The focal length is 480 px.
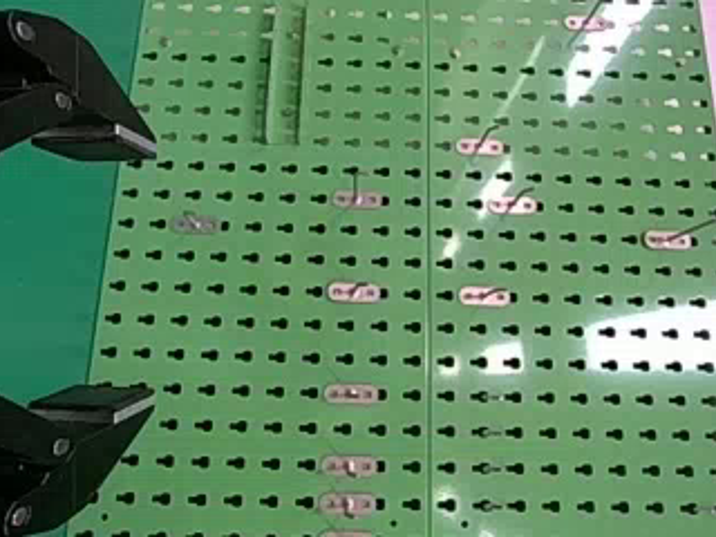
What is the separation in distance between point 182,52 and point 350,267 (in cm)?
48.0

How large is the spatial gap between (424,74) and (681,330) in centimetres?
58.0

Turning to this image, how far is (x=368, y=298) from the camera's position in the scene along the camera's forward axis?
73.5 cm

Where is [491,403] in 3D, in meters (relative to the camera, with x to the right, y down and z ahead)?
(0.195, 0.198, 0.701)

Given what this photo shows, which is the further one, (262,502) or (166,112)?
(166,112)

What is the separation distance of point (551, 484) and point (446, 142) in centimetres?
54.5

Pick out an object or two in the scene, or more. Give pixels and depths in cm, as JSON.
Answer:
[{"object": "green perforated pegboard", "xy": [560, 269], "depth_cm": 74.9}]

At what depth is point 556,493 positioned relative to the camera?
675 mm

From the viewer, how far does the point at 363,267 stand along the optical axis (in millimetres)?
744

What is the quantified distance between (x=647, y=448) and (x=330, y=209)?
1.935ft

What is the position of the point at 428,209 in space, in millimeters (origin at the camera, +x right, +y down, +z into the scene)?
(113, -94, 771)

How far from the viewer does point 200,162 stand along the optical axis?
0.789m

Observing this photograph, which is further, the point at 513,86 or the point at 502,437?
the point at 513,86

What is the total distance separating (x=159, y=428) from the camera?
687 millimetres

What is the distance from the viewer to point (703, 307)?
2.428 feet

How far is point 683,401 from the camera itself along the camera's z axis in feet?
2.344

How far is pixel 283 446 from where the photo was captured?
68.2 cm
